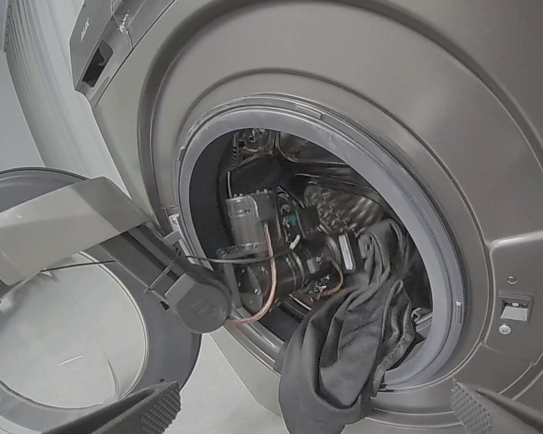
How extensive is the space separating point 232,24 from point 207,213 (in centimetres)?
23.5

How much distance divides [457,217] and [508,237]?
32 mm

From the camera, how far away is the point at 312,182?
1.979ft

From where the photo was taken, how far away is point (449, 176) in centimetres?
14.1

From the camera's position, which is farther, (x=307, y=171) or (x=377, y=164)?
(x=307, y=171)

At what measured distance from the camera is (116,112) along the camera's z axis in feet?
1.116

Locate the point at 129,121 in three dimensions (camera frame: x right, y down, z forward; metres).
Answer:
(-0.171, -0.115, 0.329)

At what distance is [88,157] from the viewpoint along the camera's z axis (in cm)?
194.0

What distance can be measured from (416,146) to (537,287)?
11.0 cm

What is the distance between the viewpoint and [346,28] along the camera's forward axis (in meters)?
0.135

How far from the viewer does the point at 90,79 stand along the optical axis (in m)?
0.351

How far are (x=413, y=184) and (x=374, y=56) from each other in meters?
0.073

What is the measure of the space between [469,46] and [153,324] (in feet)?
1.505

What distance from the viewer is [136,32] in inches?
9.27

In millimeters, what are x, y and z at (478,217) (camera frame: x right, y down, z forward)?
(115, -2, 138)

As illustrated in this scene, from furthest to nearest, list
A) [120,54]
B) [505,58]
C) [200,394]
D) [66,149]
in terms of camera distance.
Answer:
[66,149], [200,394], [120,54], [505,58]

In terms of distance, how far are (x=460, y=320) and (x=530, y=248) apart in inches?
2.81

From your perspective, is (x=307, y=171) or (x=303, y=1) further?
(x=307, y=171)

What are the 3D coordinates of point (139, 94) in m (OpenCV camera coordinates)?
(-0.139, -0.128, 0.285)

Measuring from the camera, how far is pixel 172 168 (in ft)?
1.093

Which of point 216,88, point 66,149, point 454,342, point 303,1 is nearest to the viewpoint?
point 303,1

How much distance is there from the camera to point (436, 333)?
0.613 ft

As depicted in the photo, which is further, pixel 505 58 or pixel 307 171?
pixel 307 171
